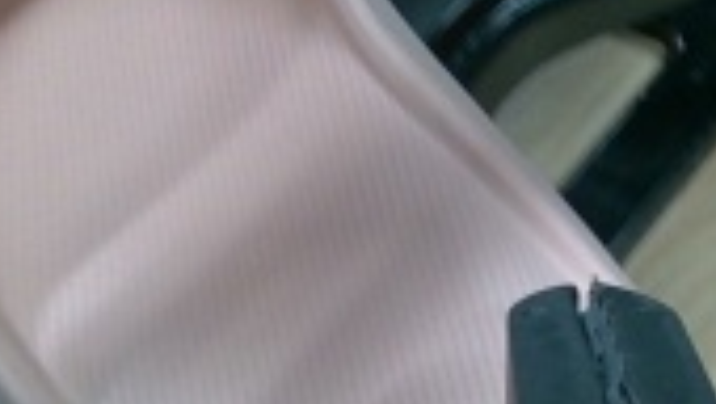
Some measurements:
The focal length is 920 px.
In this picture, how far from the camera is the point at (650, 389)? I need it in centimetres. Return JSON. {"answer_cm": 8.4}
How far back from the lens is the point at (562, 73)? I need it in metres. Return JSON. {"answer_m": 0.324}
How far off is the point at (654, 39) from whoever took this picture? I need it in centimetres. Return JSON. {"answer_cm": 31.7}
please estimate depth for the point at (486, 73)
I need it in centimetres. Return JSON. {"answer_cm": 20.1}
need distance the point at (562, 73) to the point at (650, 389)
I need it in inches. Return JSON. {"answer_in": 9.9}
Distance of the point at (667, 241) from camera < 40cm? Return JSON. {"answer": true}
